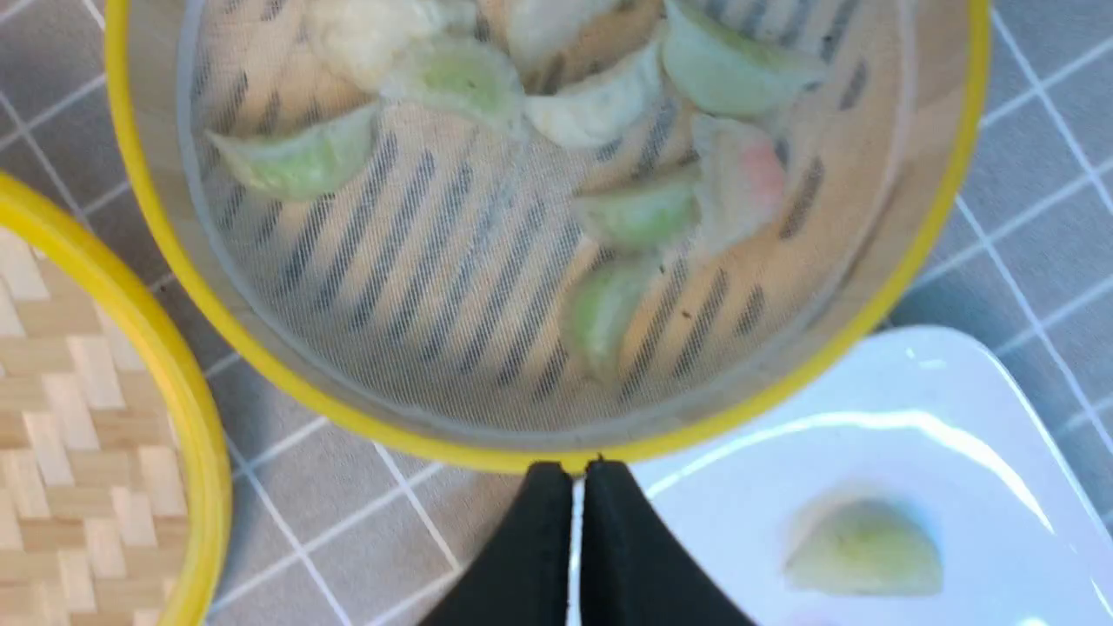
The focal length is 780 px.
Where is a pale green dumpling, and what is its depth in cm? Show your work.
Pixel: (299, 166)
Edges: (230, 170), (373, 147)
Size in the image = sqrt((373 - 230)^2 + (170 - 147)^2) = 145 px
Physical size: about 4.6 cm
Depth = focal length * physical size / size in the image = 780 * 4.6 / 145 = 24.7 cm
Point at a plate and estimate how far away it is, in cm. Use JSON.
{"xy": [914, 431], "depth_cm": 29.2}
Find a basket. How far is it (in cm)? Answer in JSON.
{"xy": [384, 301], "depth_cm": 26.9}
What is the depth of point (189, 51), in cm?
25.6
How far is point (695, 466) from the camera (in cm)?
28.9
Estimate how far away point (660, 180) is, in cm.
26.0
